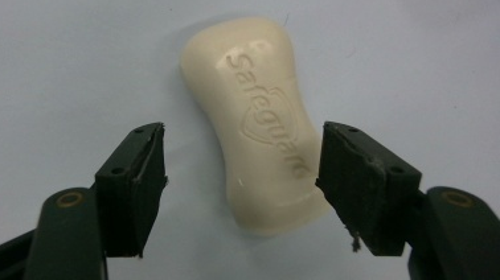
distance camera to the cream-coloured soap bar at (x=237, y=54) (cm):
12.1
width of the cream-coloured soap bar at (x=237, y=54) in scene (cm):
4.1
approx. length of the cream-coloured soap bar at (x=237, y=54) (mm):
94
